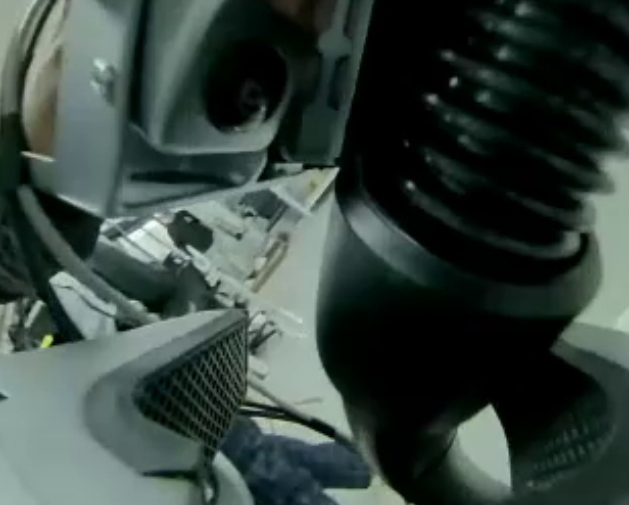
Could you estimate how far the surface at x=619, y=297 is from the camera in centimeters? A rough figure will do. 66
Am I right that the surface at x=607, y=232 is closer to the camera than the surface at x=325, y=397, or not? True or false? True
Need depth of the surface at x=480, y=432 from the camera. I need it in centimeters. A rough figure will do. 89
